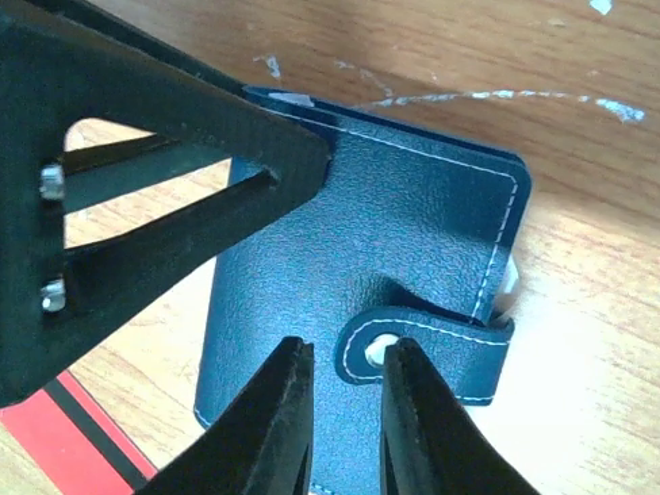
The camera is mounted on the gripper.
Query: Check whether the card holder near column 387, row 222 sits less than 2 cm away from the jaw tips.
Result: no
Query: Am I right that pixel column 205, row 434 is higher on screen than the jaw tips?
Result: no
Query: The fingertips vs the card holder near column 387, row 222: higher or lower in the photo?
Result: lower
